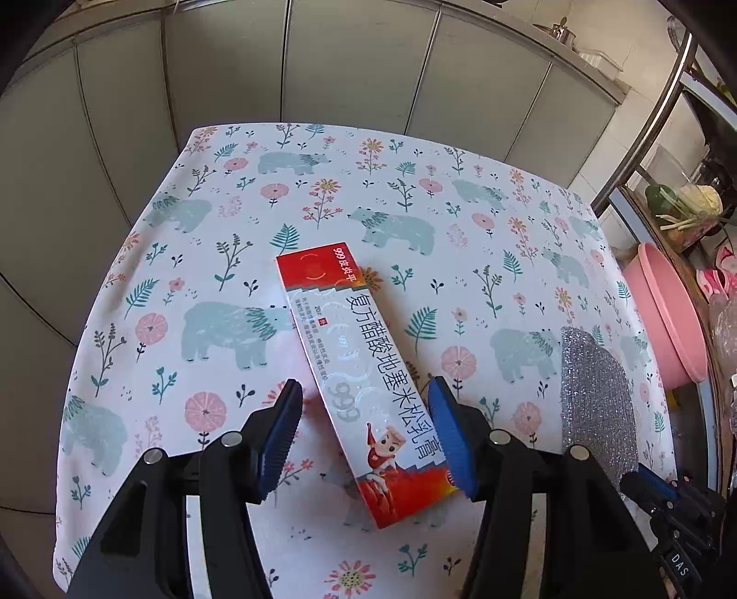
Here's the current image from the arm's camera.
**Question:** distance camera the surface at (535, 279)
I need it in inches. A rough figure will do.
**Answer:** 8 in

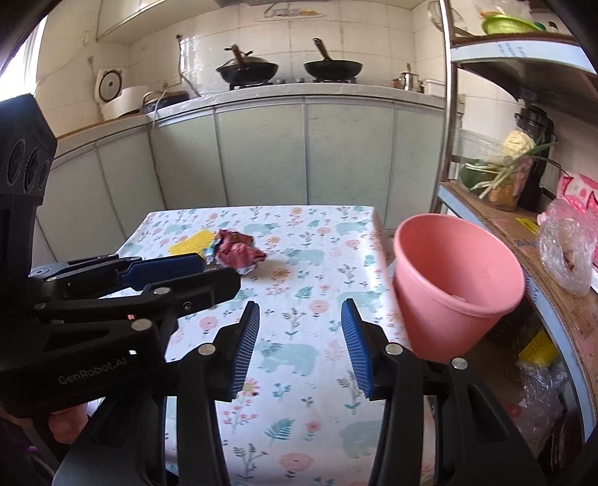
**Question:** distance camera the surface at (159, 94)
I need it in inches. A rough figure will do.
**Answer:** 33 in

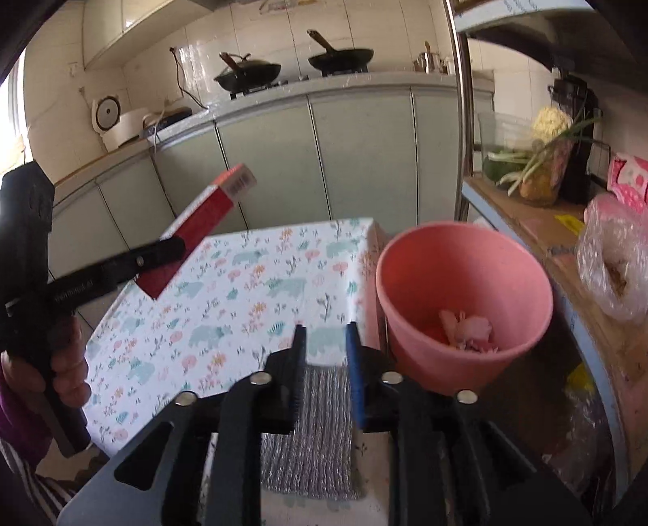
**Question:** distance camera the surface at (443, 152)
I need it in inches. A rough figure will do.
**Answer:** 34 in

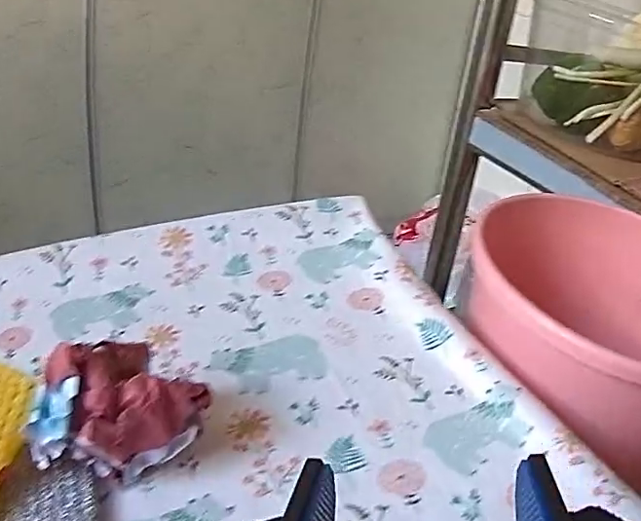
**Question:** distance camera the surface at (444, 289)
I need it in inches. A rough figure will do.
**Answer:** 32 in

